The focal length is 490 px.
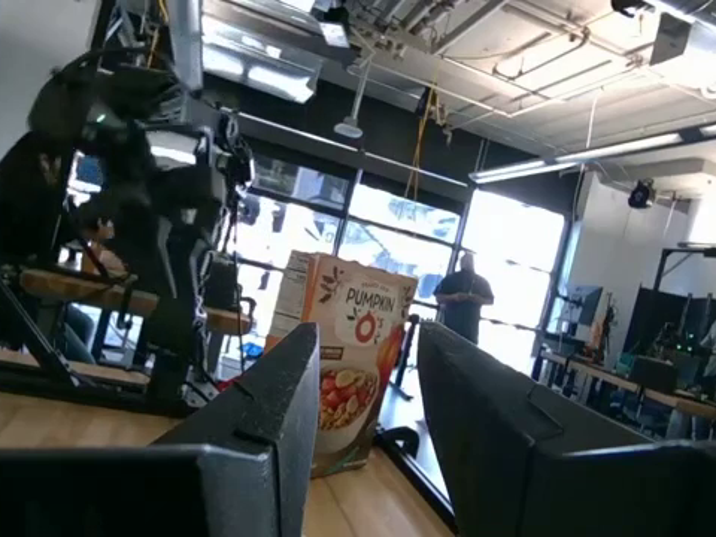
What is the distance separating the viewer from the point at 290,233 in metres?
4.92

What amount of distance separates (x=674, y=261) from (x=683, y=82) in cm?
175.1

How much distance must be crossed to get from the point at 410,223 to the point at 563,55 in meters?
2.11

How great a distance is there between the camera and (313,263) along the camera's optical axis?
673 millimetres

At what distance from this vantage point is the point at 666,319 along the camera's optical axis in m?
3.77

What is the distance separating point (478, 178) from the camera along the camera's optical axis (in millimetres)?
5214

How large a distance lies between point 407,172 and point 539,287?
189.7cm

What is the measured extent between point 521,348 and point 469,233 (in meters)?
1.36

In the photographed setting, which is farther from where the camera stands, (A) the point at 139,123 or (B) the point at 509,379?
(A) the point at 139,123

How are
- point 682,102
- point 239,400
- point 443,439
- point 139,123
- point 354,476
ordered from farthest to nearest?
point 682,102 > point 354,476 > point 139,123 > point 443,439 > point 239,400

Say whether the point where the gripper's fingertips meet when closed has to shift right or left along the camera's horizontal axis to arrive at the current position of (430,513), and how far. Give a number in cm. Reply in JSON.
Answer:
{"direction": "right", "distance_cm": 8.8}

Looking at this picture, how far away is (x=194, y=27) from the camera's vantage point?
341.2 centimetres

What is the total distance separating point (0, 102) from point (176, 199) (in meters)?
3.22

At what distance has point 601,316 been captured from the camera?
449.7 centimetres

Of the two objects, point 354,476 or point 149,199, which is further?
point 354,476

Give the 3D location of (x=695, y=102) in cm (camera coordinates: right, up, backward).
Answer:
(254.9, 125.6, -375.6)

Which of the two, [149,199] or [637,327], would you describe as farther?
[637,327]

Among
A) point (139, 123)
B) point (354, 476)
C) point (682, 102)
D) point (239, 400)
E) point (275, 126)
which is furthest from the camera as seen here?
point (275, 126)

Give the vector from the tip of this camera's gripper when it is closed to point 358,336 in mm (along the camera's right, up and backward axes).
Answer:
(-5, -82, -614)

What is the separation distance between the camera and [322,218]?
4.99 meters

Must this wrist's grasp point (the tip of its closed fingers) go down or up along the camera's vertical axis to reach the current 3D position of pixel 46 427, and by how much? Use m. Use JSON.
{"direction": "down", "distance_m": 0.171}

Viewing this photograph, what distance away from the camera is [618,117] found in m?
4.22

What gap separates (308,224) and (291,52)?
1.68m

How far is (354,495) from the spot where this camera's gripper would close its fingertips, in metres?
0.58

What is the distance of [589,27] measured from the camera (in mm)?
3375

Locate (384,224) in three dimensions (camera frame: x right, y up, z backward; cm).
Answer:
(26.9, 46.3, -514.7)

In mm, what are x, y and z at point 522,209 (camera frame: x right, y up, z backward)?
(1780, 638, -5338)
